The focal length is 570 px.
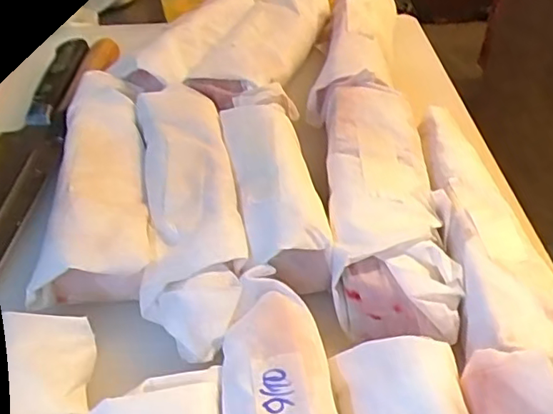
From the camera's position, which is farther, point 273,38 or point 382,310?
point 273,38

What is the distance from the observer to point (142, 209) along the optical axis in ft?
1.103

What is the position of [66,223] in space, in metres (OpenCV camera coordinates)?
(-0.111, 0.008, 0.300)

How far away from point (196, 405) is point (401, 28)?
0.450 m

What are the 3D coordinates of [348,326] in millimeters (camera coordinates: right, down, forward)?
(38, 64, 302)

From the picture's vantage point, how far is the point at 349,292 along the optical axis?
0.296m

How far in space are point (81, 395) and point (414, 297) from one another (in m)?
0.167

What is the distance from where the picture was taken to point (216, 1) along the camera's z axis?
0.497 metres

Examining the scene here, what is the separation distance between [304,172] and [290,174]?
1.3 centimetres

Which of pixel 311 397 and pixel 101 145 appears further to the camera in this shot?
pixel 101 145

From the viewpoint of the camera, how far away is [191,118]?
0.386 meters

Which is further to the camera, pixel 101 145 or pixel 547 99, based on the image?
pixel 547 99

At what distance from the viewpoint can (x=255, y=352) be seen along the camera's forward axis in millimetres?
260

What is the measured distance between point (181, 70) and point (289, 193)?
0.546ft

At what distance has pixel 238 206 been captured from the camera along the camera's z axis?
0.327 m

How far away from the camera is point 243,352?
262 mm

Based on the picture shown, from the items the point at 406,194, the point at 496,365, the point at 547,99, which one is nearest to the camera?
the point at 496,365

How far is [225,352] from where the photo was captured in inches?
10.66

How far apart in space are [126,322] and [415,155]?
20.2 cm

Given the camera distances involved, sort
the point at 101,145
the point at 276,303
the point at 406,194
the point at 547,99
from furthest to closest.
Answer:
the point at 547,99, the point at 101,145, the point at 406,194, the point at 276,303

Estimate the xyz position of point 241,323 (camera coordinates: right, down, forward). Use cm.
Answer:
(-1.7, 5.7, 27.7)

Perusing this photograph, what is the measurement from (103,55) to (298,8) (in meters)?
0.169

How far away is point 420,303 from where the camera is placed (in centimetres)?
28.3
